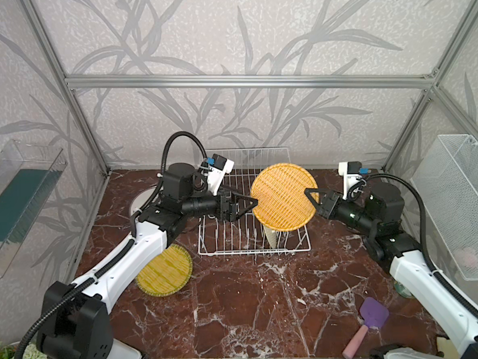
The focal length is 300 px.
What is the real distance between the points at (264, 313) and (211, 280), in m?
0.188
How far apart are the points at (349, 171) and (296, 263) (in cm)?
39.3
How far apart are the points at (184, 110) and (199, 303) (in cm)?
66.0
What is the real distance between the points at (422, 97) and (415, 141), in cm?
16.5
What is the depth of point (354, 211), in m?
0.669
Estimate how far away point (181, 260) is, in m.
0.957
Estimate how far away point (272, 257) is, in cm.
97.4
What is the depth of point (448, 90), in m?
0.937
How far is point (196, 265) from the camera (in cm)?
96.0
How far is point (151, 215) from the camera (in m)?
0.602
